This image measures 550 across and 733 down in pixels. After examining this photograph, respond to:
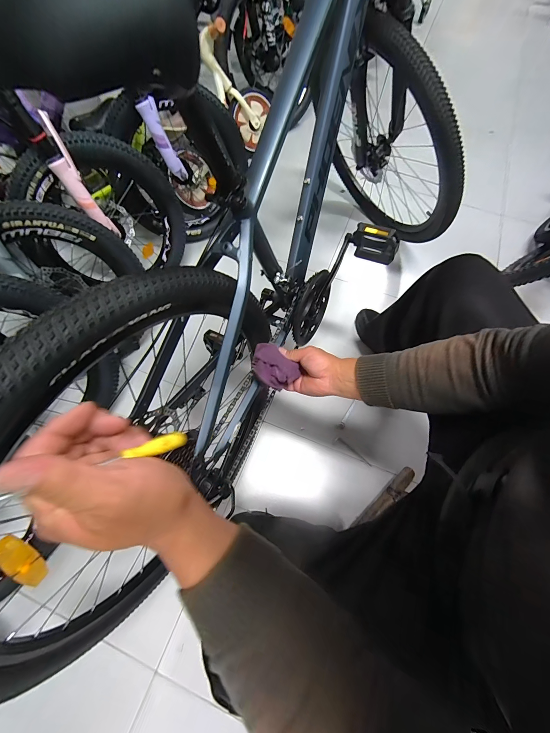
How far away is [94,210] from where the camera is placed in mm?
749

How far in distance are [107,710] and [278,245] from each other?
1.624m

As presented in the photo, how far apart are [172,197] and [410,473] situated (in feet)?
3.494

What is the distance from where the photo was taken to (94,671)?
945 millimetres

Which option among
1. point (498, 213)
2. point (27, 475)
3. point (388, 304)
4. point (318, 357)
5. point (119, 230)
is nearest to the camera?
point (27, 475)

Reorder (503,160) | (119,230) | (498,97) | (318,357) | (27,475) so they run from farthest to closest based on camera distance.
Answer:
(498,97) > (503,160) > (119,230) > (318,357) > (27,475)

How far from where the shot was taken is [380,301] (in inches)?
42.47

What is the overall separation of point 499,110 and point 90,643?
8.213 ft

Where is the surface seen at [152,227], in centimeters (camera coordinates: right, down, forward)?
(-43.8, -49.5, 103.6)

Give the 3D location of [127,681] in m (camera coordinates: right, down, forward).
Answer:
(-0.505, 1.080, 0.997)

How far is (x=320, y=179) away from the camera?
583 mm

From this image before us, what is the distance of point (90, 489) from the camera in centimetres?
17.0

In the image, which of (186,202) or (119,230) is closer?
(119,230)

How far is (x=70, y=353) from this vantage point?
256mm

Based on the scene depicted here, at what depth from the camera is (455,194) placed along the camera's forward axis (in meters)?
0.778

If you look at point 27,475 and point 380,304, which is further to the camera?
point 380,304

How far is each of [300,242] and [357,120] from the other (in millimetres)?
449

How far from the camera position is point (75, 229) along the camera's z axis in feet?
2.205

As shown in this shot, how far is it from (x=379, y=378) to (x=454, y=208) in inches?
26.50

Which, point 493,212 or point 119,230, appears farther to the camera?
point 493,212

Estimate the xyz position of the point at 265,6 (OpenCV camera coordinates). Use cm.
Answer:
(-3.4, -135.3, 109.2)

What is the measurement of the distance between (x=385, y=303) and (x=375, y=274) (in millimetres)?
113

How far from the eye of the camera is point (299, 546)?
0.620 metres
